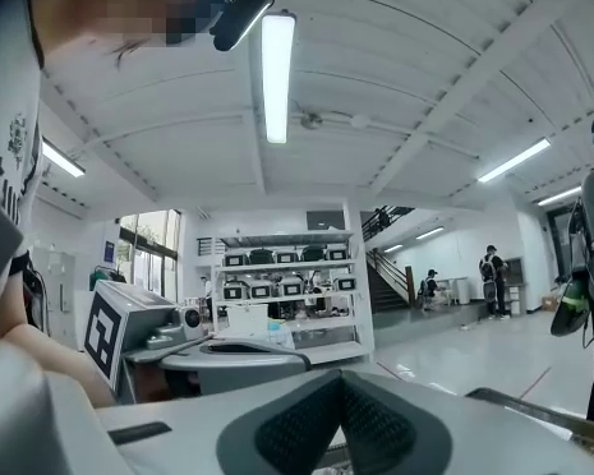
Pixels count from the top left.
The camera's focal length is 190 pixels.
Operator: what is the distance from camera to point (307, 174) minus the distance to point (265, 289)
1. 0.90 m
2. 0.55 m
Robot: 2. 0.55 m
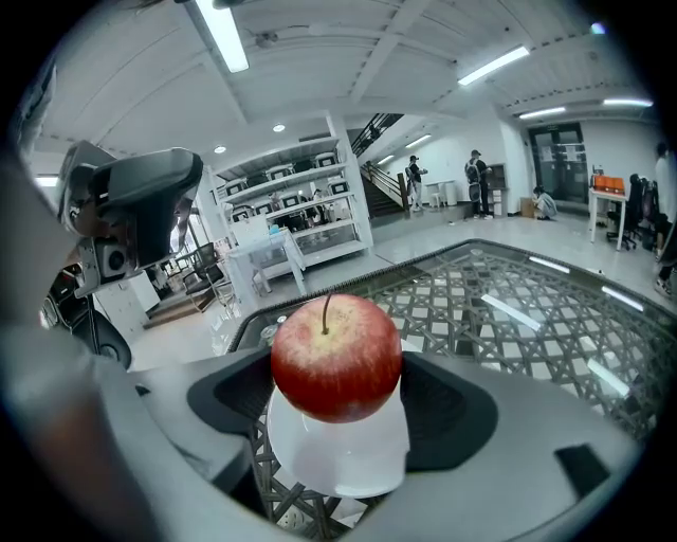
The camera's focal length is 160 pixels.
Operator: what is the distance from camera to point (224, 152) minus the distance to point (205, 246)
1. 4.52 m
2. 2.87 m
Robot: 2. 2.87 m
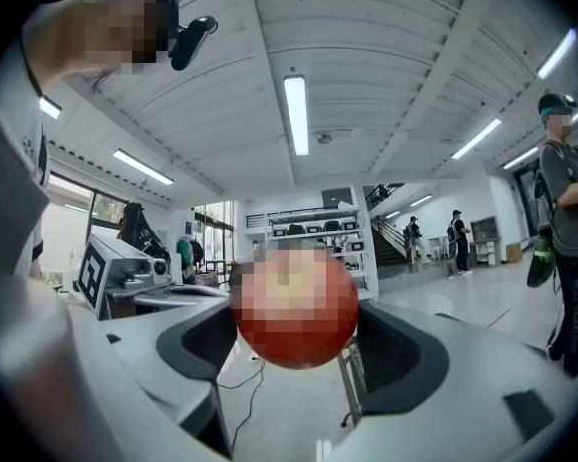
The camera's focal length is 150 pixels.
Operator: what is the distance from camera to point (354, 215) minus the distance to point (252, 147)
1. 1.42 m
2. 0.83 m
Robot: 2. 0.83 m
